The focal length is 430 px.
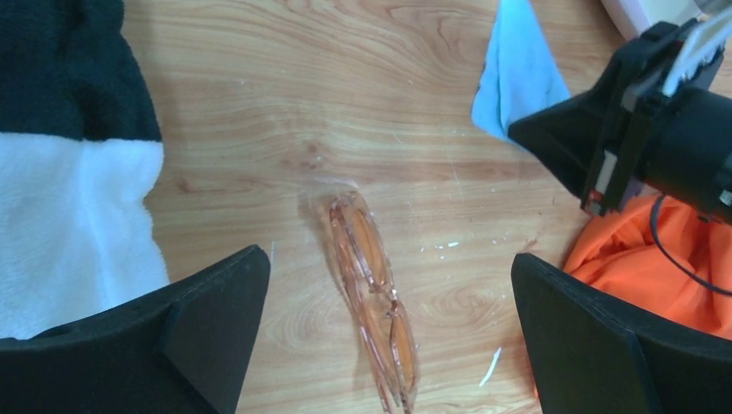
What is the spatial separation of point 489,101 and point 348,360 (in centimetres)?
21.5

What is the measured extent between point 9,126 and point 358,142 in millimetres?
189

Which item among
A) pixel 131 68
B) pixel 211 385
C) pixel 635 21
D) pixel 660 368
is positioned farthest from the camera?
pixel 635 21

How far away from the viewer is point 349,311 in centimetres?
28.7

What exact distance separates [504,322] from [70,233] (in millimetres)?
297

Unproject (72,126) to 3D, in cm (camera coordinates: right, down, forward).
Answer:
(-9.6, -2.6, 14.4)

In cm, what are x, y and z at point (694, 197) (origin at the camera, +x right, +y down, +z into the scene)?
(16.8, -0.5, 20.7)

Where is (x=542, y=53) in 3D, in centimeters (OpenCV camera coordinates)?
(14.5, -12.6, 34.1)

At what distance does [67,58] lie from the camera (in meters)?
0.150

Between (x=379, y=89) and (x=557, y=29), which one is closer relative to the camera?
(x=379, y=89)

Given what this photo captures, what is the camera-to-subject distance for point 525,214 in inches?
13.43

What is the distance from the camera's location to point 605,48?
0.370 meters

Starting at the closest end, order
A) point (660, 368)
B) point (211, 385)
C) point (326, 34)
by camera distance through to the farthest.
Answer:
point (660, 368)
point (211, 385)
point (326, 34)

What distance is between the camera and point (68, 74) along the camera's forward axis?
0.149 meters

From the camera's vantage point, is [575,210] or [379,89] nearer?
[379,89]

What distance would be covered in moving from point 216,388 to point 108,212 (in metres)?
0.088

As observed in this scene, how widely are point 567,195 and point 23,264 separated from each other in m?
0.358

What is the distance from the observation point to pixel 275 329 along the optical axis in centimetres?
26.9

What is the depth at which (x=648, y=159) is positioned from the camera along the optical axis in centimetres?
21.7

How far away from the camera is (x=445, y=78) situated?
12.11 inches

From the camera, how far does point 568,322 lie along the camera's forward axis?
100 millimetres

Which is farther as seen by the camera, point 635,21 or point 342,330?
point 635,21

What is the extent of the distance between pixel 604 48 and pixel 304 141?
0.952ft
